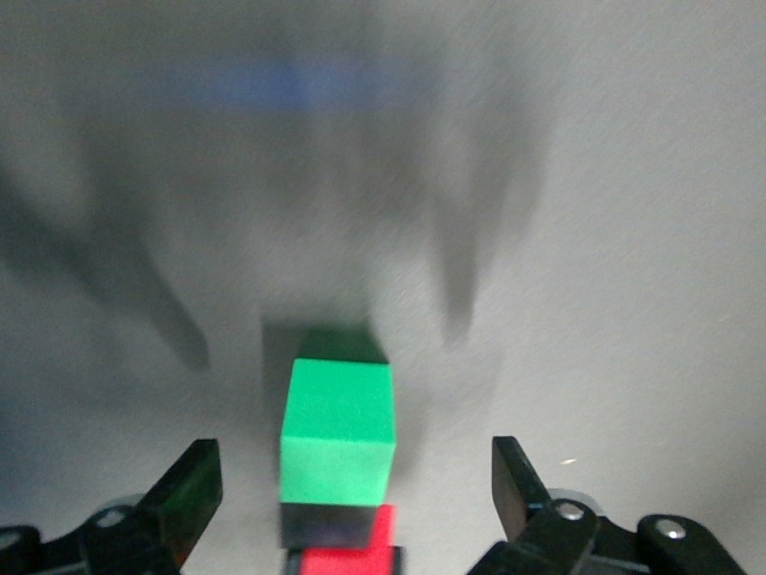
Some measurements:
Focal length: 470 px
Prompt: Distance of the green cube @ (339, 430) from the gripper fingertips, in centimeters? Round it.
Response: The distance from the fingertips to the green cube @ (339, 430) is 3 centimeters.

